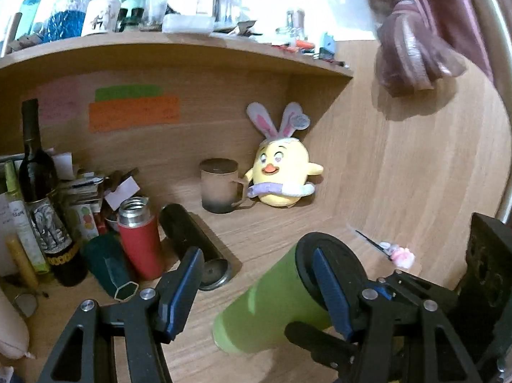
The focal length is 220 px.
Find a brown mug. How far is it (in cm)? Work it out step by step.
Pixel: (220, 191)
Edge pixels: (220, 157), (223, 213)
Size in pixels = sqrt((223 - 220)^2 + (213 - 157)^2) = 56 px
True size ≈ 13.5 cm
Distance from the camera = focal length * true size / size in pixels = 220 * 13.5 / 56 = 53.0 cm
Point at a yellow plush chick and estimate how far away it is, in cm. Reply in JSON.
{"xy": [281, 175], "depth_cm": 51.4}
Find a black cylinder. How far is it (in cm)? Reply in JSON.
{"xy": [191, 239], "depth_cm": 33.1}
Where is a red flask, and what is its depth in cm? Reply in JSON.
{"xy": [139, 239], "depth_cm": 27.0}
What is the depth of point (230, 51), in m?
0.271
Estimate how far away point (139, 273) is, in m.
0.293
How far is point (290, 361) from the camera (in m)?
0.207
